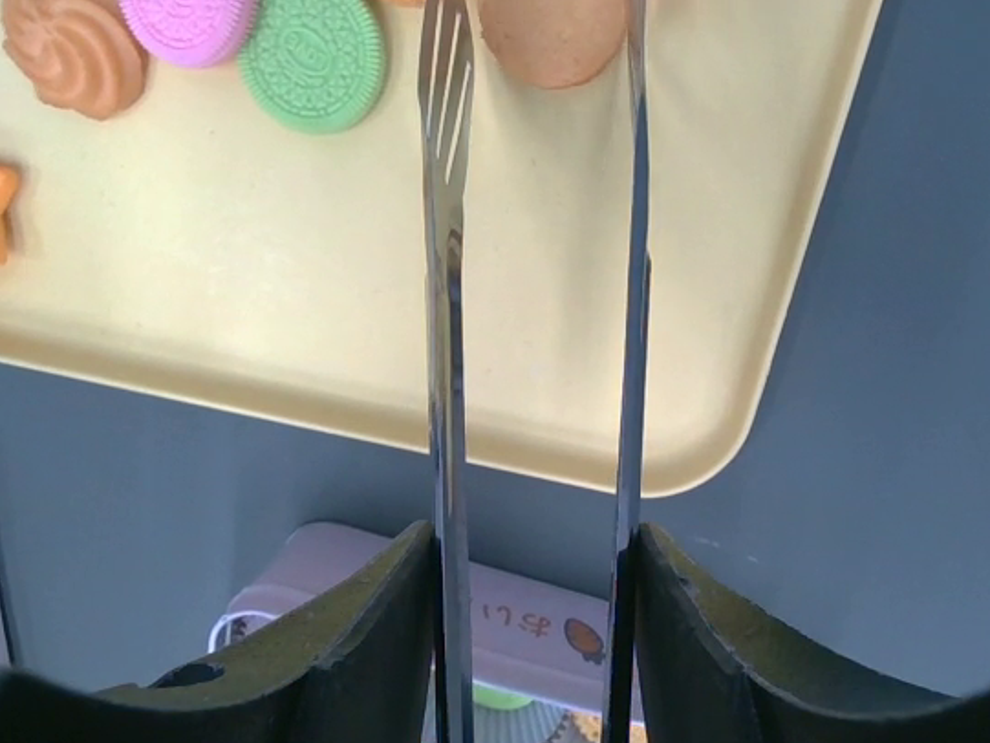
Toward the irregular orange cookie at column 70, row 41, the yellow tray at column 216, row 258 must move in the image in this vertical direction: up.
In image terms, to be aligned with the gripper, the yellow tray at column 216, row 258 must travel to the right.
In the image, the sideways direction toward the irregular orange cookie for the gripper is left.
